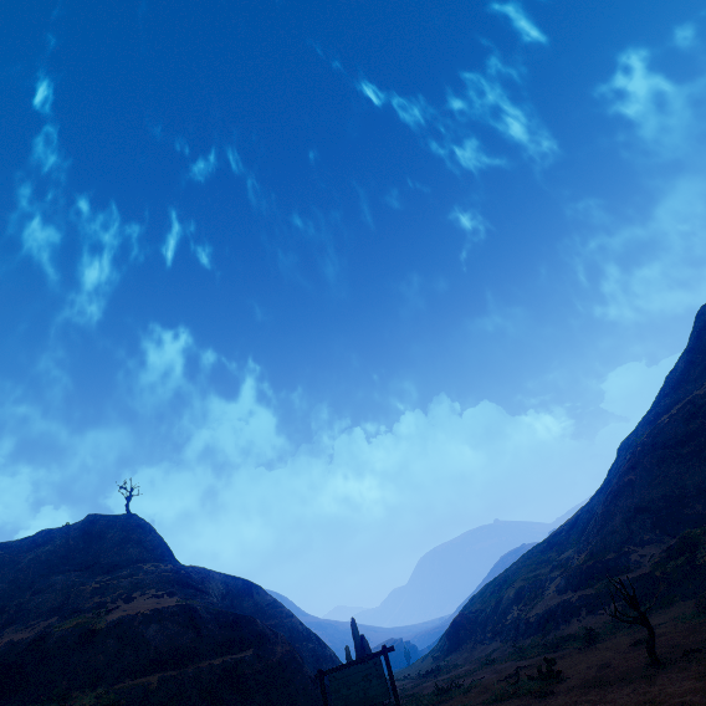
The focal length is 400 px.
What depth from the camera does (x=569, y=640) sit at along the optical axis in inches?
725

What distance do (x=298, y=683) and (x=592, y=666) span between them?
1292 cm

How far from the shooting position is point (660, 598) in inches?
674

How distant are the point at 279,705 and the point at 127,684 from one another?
6061 mm

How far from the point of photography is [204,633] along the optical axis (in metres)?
19.0

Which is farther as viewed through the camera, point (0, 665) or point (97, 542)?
point (97, 542)

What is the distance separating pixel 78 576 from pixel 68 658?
1789 cm

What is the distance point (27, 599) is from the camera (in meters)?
25.2

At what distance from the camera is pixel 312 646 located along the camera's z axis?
3383 cm

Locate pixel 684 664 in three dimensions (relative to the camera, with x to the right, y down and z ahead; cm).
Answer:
(731, 688, 823)

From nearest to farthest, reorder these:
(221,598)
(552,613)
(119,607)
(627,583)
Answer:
1. (627,583)
2. (119,607)
3. (552,613)
4. (221,598)

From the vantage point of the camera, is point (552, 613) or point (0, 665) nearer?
point (0, 665)

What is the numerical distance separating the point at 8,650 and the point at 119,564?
17.6 meters

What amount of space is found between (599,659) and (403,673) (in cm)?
4755

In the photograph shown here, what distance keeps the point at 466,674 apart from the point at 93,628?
61.0 feet

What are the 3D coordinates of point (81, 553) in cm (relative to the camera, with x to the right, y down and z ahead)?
(-2421, 1813, 3607)

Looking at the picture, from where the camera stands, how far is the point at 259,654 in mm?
17953

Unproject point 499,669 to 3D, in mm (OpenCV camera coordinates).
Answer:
(7241, 15625, 18766)

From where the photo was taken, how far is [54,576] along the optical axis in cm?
3134

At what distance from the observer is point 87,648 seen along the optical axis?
1686 centimetres

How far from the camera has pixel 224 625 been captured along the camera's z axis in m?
19.9

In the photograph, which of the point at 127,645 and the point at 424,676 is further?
the point at 424,676

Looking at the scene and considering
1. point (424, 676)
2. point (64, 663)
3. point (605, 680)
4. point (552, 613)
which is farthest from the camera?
point (424, 676)
